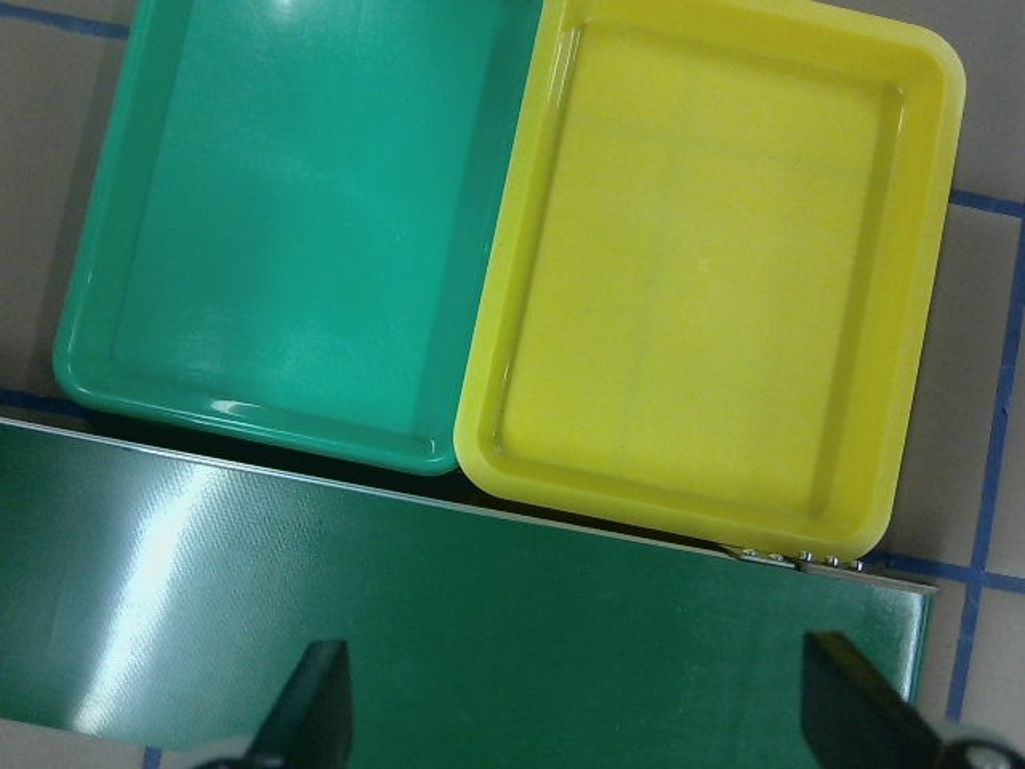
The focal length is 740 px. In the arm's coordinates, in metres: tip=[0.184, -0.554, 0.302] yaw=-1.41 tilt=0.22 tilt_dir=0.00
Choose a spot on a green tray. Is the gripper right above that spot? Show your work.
Green tray: at (285, 241)
Spot straight below the gripper: (525, 542)
Offset right in the picture ≈ -0.142 m
Offset up in the picture ≈ 0.181 m
Picture right, in the arm's axes = (cos(yaw), sin(yaw)) = (cos(-1.41), sin(-1.41)) = (0.160, -0.987)
Picture up, in the arm's axes = (-sin(yaw), cos(yaw)) = (0.987, 0.160)
Move = offset right * picture right + offset up * picture up = -0.142 * (0.160, -0.987) + 0.181 * (0.987, 0.160) = (0.156, 0.169) m
Target = tip + move = (0.184, -0.554) + (0.156, 0.169) = (0.340, -0.385) m
Distance to move = sqrt(0.156^2 + 0.169^2) = 0.230 m
Lined up (within 0.02 m)? 0.230 >= 0.02, so no
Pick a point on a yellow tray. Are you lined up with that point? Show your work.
Yellow tray: at (699, 332)
Spot straight below the gripper: (525, 542)
Offset right in the picture ≈ 0.114 m
Offset up in the picture ≈ 0.120 m
Picture right, in the arm's axes = (cos(yaw), sin(yaw)) = (cos(-1.41), sin(-1.41)) = (0.160, -0.987)
Picture up, in the arm's axes = (-sin(yaw), cos(yaw)) = (0.987, 0.160)
Move = offset right * picture right + offset up * picture up = 0.114 * (0.160, -0.987) + 0.120 * (0.987, 0.160) = (0.137, -0.093) m
Target = tip + move = (0.184, -0.554) + (0.137, -0.093) = (0.321, -0.647) m
Distance to move = sqrt(0.137^2 + (-0.093)^2) = 0.166 m
Lined up (within 0.02 m)? 0.166 >= 0.02, so no
